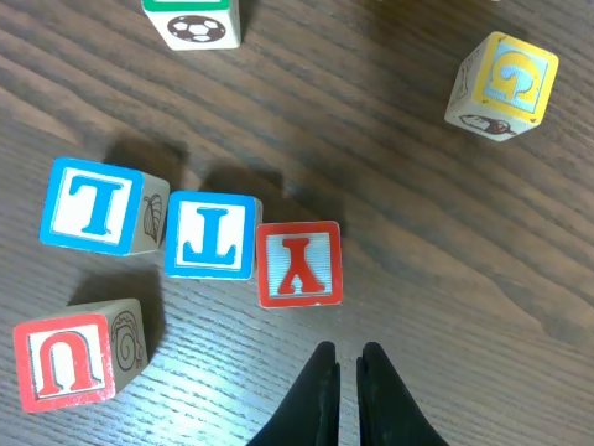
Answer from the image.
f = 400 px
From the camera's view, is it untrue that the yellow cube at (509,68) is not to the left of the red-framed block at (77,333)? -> no
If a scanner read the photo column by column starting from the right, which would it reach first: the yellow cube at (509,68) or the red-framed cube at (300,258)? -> the yellow cube
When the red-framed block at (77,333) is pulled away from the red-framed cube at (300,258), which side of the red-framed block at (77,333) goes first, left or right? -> left
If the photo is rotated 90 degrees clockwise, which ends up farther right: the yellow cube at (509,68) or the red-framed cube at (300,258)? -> the yellow cube
